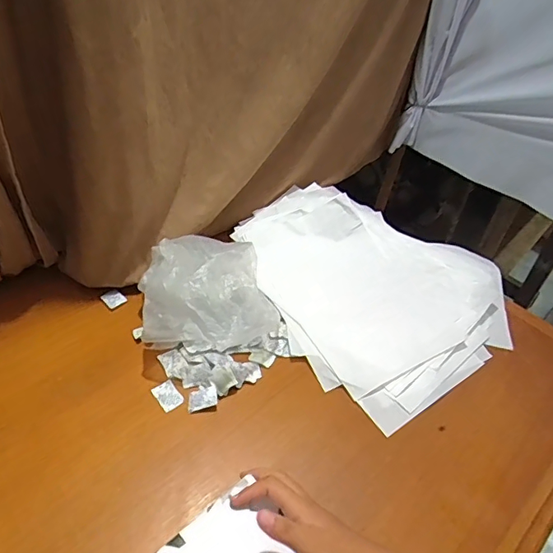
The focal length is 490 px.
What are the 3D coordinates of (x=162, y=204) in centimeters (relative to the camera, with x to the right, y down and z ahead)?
(-17.1, -10.8, 72.9)

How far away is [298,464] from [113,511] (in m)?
0.220

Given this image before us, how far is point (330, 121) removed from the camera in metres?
0.919

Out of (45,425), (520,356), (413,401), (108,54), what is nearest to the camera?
(108,54)

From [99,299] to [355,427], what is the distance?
1.412 feet

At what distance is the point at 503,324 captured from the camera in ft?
2.567

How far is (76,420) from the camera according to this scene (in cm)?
62.0

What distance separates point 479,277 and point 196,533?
0.590m

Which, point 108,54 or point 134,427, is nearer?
point 108,54

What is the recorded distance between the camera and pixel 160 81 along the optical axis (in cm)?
62.7

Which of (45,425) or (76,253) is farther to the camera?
(76,253)

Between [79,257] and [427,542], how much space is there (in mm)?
598

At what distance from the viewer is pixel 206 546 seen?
432 millimetres

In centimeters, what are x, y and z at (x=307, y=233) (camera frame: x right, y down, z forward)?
(5.5, -7.7, 86.6)

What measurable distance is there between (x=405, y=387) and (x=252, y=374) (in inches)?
8.43

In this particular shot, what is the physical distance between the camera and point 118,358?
68.6cm

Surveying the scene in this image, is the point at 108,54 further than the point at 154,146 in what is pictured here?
No

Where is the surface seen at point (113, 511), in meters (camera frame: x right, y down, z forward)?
(-0.187, 0.270, 0.559)

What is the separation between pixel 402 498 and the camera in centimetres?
58.9

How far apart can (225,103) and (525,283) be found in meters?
1.209

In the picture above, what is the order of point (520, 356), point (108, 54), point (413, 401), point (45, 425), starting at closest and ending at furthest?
point (108, 54)
point (45, 425)
point (413, 401)
point (520, 356)

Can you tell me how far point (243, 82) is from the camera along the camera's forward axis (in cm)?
75.1

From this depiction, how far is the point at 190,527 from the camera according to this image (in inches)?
17.54
